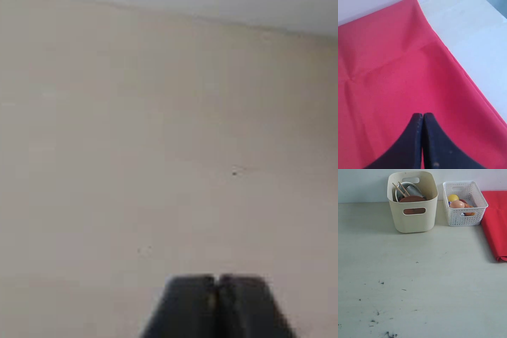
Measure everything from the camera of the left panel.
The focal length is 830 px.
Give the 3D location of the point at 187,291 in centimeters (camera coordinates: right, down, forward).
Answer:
(0.3, 1.6, 11.1)

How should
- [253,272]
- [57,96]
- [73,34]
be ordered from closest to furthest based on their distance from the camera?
[253,272], [57,96], [73,34]

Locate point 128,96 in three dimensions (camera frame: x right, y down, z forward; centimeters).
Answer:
(-2.8, -5.0, 56.9)

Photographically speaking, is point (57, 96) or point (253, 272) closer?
point (253, 272)

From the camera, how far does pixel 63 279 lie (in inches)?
16.29

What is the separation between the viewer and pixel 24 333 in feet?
1.256

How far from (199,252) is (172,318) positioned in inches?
13.27

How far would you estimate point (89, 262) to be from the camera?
424 millimetres

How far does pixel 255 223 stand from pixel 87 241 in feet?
0.305

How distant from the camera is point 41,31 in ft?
2.105

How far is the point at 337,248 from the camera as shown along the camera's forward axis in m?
0.447

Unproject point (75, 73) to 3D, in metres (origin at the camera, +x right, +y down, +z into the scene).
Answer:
(-0.066, -0.067, 0.589)

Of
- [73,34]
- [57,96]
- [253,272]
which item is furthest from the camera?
[73,34]

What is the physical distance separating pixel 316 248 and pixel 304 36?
0.277 meters

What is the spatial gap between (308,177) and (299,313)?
0.388ft

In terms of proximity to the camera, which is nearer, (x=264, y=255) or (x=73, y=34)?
(x=264, y=255)

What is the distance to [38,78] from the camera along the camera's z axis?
58.0 cm

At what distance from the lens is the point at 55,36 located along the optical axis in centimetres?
63.8

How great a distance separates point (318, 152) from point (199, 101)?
9.3 cm

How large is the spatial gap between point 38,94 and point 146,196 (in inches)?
5.20

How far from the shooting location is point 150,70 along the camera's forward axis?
1.977 feet

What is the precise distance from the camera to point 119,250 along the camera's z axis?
17.06 inches

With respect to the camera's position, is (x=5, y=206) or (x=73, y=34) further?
(x=73, y=34)
